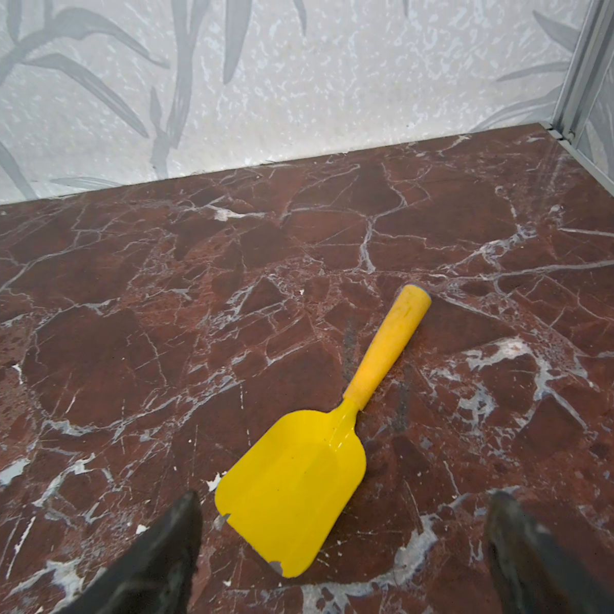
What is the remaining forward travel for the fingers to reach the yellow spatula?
3.3 inches

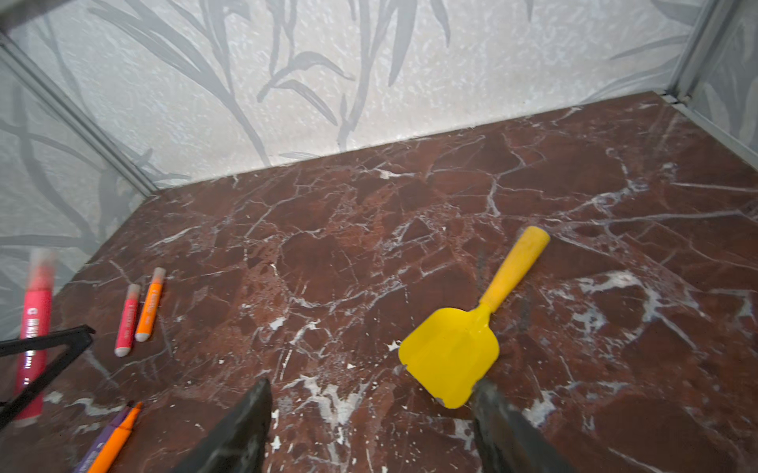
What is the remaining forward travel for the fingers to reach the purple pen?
4.4 inches

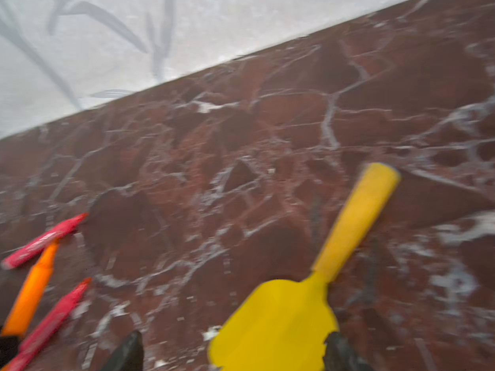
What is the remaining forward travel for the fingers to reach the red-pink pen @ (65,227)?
9.3 inches

